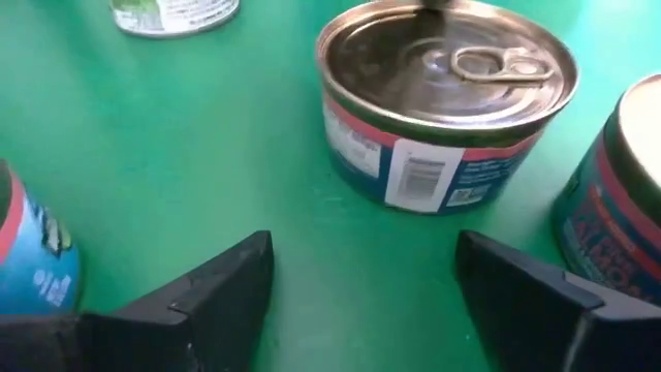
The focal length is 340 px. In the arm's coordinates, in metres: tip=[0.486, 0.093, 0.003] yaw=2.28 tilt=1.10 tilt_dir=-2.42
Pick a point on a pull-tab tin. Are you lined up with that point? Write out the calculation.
Pull-tab tin: at (444, 103)
Going straight down, the gripper lands at: (367, 253)
Gap right in the image ~ 0.022 m
Gap up in the image ~ 0.024 m
Image right, in the arm's axes = (cos(yaw), sin(yaw)) = (cos(2.28), sin(2.28)) = (-0.651, 0.759)
Image up, in the arm's axes = (-sin(yaw), cos(yaw)) = (-0.759, -0.651)
Move = gap right * image right + gap up * image up = 0.022 * (-0.651, 0.759) + 0.024 * (-0.759, -0.651) = (-0.033, 0.001) m
Target = tip + move = (0.486, 0.093) + (-0.033, 0.001) = (0.453, 0.094) m
Distance to move = sqrt((-0.033)**2 + 0.001**2) = 0.033 m
Lined up (within 0.02 m)? 0.033 >= 0.02, so no
